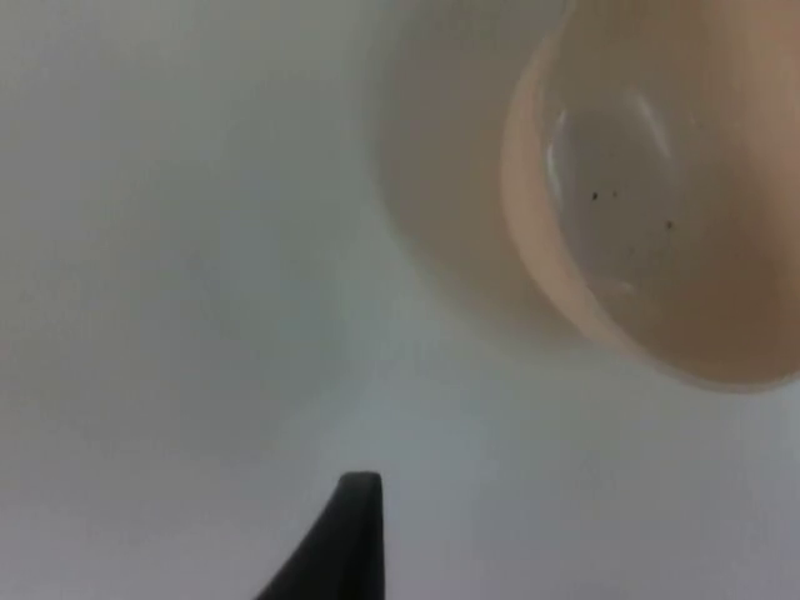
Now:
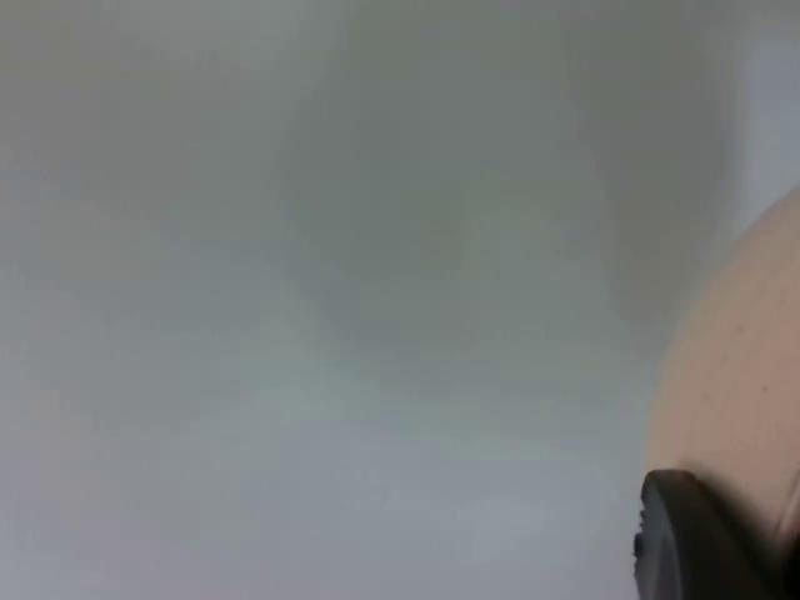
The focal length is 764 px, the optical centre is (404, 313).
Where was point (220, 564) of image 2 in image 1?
[114, 517]
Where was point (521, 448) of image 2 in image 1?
[372, 341]
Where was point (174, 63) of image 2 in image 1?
out of view
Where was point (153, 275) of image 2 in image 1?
out of view
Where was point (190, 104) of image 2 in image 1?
out of view
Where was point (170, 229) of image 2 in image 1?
out of view
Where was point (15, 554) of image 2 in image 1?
out of view
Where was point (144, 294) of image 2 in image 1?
out of view
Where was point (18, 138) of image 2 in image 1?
out of view
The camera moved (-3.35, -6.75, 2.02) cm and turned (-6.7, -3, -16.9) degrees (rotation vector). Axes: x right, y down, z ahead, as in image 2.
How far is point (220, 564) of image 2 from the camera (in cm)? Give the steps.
Same point in image 1: (114, 517)
Lens distortion: small
With the camera's turn undone = (114, 517) rotated by (6.7, 3, 16.9) degrees = (131, 339)
Disparity in y = 339 - 564 = -225 px
Pixels from centre = 339 - 313 = 26 px
Depth = (focal length · move down - pixels from centre · move ahead) / disparity = (764 · (-6.75) - 26 · 2.02) / (-225) = (-5157 - 52.52) / (-225) = -5209.52 / (-225) = 23.2 cm
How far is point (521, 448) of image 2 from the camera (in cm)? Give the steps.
Same point in image 1: (372, 341)
Lens distortion: small
With the camera's turn undone = (372, 341) rotated by (6.7, 3, 16.9) degrees = (418, 248)
Disparity in y = 248 - 448 = -200 px
Pixels from centre = 248 - 313 = -65 px
Depth = (focal length · move down - pixels from centre · move ahead) / disparity = (764 · (-6.75) - (-65) · 2.02) / (-200) = (-5157 - (-131.3)) / (-200) = -5025.7 / (-200) = 25.1 cm
